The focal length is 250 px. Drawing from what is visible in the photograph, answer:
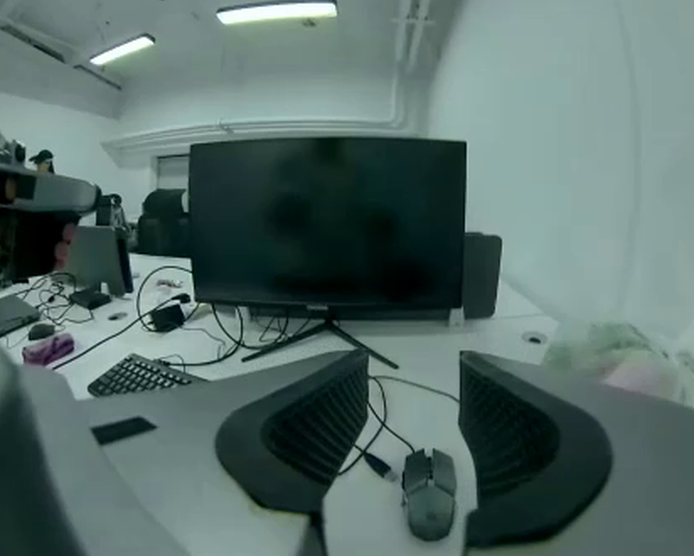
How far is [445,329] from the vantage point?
2.160ft

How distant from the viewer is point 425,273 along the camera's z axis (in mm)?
520

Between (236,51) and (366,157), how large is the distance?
4183 millimetres

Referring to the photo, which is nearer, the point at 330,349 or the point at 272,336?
the point at 330,349

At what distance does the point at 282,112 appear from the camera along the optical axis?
10.361 feet

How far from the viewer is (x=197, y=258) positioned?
1.926ft

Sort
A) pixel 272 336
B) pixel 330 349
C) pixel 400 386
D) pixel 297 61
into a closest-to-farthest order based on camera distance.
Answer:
pixel 400 386, pixel 330 349, pixel 272 336, pixel 297 61

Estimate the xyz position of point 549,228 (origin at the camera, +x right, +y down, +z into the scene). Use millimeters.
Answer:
(658, -145, 653)

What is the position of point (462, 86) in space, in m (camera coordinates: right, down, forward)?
(0.805, -1.420, 1.427)

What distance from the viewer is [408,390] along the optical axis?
1.523 ft

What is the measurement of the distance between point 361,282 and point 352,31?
3.51m

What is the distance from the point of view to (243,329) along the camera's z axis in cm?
71.3

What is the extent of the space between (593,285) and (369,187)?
0.62 metres

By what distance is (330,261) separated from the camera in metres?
0.54

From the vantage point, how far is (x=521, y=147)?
783 millimetres

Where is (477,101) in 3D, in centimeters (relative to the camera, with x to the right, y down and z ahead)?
(76.8, -108.2, 119.1)

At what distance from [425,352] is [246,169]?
56.9 cm

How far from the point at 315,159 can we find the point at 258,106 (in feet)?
12.05

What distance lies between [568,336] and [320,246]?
507 mm

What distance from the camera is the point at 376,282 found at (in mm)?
541

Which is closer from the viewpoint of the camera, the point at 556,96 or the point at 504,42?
the point at 556,96

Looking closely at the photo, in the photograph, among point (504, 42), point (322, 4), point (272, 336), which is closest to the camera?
point (272, 336)

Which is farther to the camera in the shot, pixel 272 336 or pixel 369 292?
pixel 272 336
